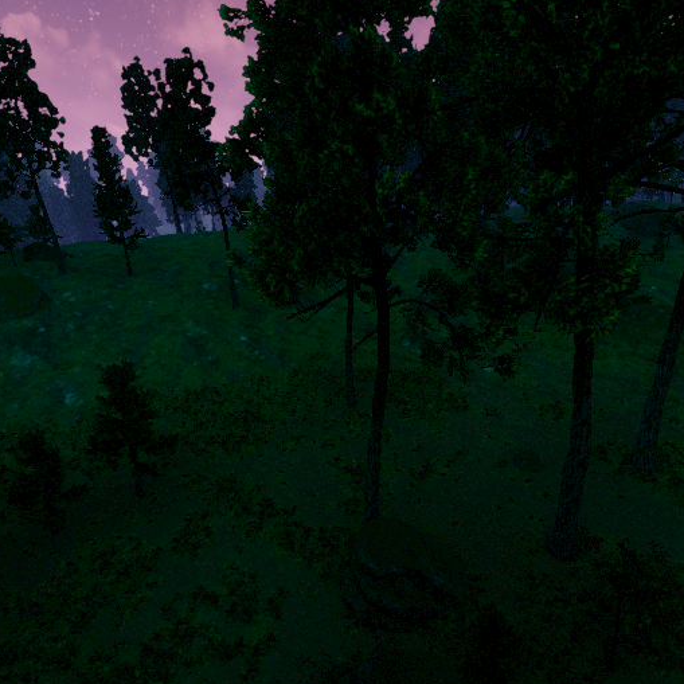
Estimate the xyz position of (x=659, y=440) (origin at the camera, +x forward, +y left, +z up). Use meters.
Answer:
(28.62, -21.16, -6.60)

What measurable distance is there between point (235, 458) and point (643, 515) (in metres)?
25.3

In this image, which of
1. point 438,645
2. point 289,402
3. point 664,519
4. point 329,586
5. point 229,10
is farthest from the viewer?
point 289,402

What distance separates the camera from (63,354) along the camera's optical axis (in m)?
39.9

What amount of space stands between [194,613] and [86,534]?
28.7 ft

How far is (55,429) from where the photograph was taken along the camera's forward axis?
32.9m

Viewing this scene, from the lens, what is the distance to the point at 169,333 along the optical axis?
44.1 metres

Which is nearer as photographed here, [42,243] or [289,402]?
[289,402]

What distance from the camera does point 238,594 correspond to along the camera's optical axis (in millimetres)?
20163

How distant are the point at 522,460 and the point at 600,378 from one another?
14371 millimetres

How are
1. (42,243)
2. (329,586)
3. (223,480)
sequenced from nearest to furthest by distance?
(329,586), (223,480), (42,243)

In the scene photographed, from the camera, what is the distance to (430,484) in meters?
27.0

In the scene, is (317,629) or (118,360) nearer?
(317,629)

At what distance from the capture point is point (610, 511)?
77.9 ft

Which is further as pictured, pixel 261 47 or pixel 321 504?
pixel 321 504

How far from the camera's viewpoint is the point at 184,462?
30540mm

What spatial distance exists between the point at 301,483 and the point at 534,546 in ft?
45.6

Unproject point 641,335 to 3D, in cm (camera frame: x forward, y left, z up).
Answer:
(4323, -2997, 58)

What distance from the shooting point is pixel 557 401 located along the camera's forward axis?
33705 mm

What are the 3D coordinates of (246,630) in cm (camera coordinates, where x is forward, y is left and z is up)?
(1851, 421, -1274)

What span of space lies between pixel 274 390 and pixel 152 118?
5315 centimetres

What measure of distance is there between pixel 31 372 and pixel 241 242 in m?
33.6

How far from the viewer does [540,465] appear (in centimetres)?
2754
